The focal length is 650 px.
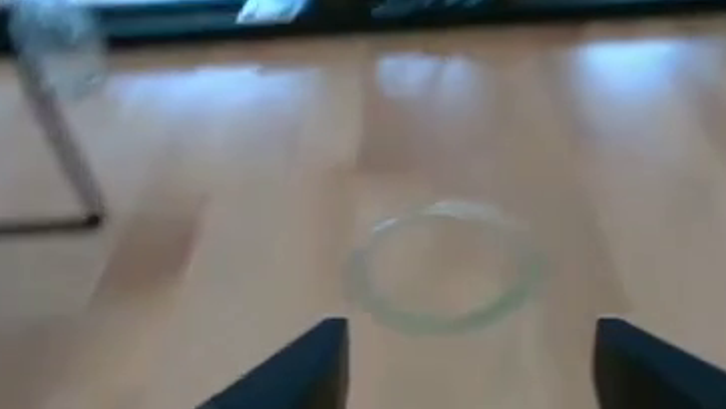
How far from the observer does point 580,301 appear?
321mm

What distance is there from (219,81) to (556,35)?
0.284 meters

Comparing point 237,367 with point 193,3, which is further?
point 193,3

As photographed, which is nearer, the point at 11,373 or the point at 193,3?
the point at 11,373

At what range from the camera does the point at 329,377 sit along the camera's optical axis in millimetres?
86

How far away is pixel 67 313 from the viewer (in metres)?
0.353

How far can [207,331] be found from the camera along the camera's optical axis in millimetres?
333

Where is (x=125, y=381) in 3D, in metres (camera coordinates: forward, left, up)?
(0.313, 0.112, -0.085)

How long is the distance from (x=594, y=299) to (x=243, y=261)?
0.191m

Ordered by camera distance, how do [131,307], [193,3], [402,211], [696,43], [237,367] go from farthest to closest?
[193,3], [696,43], [402,211], [131,307], [237,367]

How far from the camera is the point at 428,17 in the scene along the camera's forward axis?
22.45 inches

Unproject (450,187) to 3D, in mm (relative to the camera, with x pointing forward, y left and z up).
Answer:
(403, -55, 10)

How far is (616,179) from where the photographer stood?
39.4 cm

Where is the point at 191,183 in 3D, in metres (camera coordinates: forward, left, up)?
(0.433, 0.111, 0.013)

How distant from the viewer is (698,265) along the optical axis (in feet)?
1.089

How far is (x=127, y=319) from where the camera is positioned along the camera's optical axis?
0.345 m

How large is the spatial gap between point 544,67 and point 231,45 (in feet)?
0.888

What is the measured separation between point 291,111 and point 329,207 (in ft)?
0.393

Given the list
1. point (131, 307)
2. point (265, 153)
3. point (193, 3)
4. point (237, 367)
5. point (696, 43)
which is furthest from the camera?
point (193, 3)

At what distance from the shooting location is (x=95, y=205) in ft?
1.364

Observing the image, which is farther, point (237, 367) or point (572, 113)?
point (572, 113)

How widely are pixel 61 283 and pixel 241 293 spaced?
0.346ft

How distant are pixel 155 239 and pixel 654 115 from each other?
340 millimetres
